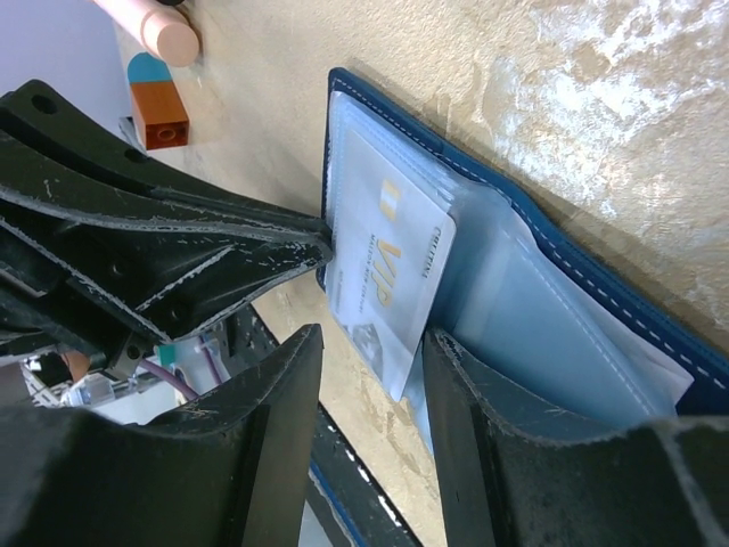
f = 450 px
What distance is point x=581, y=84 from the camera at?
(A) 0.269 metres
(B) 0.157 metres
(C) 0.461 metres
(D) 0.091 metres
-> D
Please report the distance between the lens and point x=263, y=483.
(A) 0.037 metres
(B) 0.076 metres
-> B
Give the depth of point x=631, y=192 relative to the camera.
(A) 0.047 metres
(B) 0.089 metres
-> B
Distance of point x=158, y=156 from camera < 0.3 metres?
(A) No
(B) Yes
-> A
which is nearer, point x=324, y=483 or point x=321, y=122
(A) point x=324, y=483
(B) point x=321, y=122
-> B
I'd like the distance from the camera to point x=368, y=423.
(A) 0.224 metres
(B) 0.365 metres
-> A
